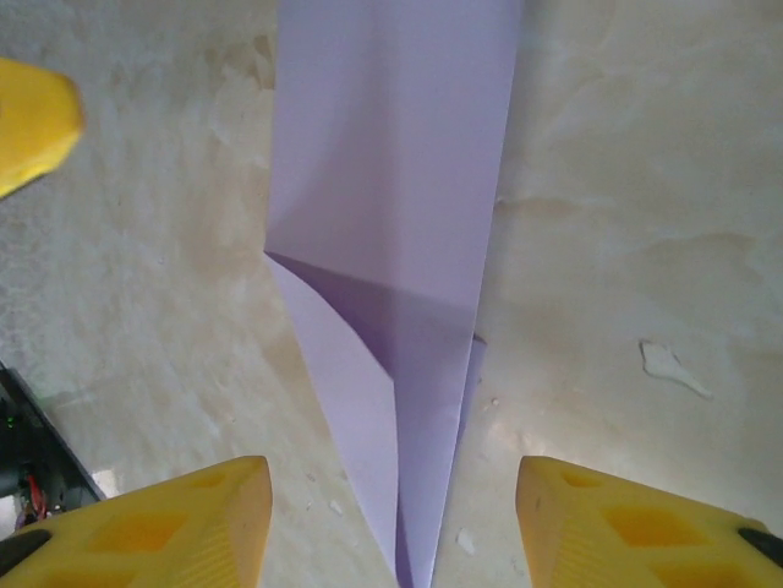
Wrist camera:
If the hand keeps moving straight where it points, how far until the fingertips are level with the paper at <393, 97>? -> The approach-axis offset between the TCP and the paper at <393, 97> is 91 mm.
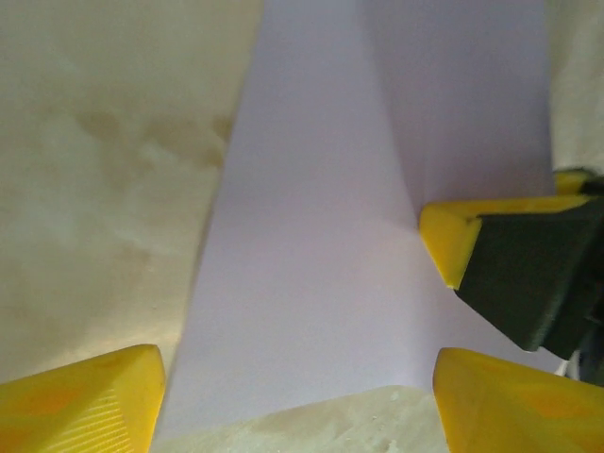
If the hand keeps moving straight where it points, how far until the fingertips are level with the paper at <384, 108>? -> The approach-axis offset between the TCP and the paper at <384, 108> is 101 mm.
